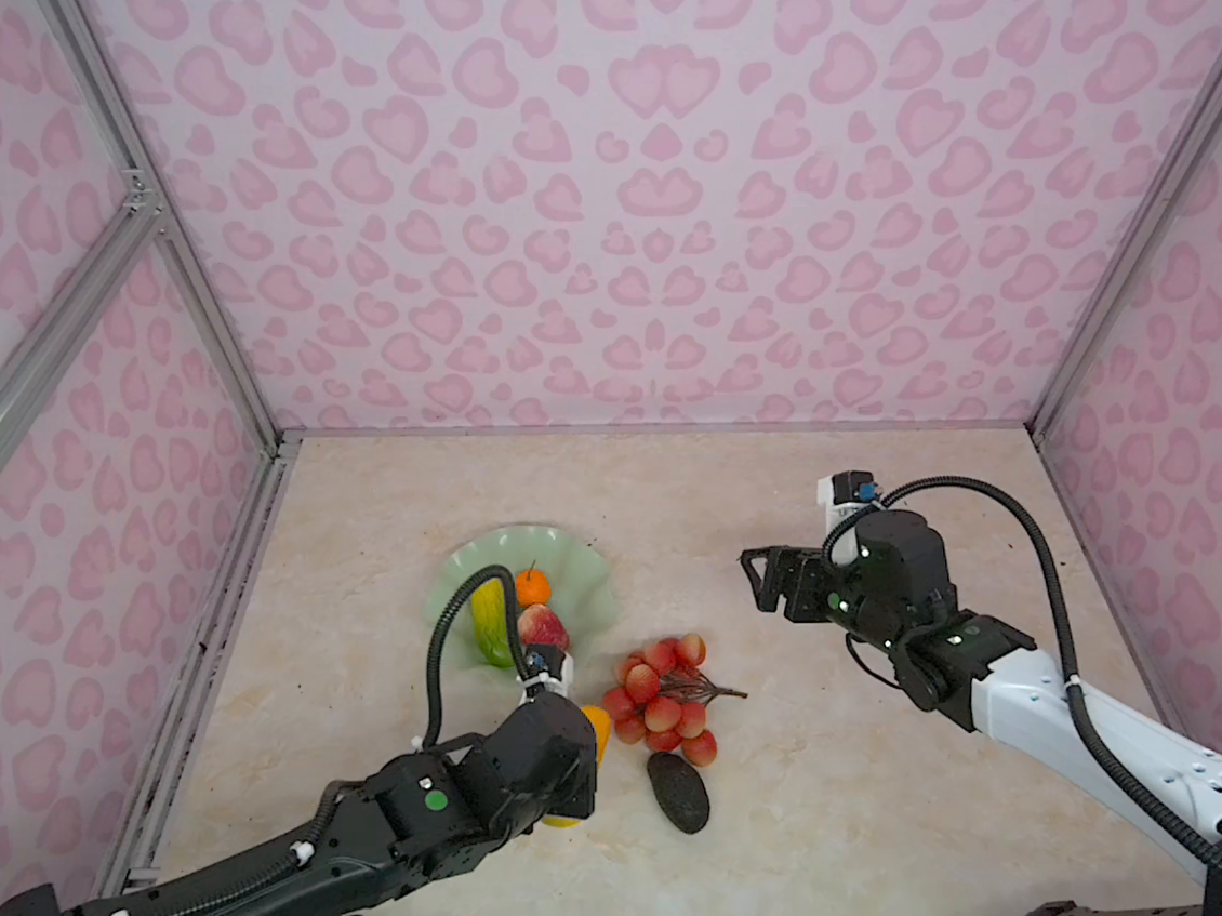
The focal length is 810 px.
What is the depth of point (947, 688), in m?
0.616
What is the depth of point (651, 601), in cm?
104.1
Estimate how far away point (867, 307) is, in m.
1.111
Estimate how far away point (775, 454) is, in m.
1.209
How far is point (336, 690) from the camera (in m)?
0.966
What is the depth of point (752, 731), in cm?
93.0
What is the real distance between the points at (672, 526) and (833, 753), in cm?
36.9
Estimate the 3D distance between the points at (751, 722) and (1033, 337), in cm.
69.2
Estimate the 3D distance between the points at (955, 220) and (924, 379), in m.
0.257
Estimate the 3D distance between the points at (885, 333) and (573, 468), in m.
0.484
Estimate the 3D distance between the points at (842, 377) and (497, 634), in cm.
63.7
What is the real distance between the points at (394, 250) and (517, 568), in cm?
43.8
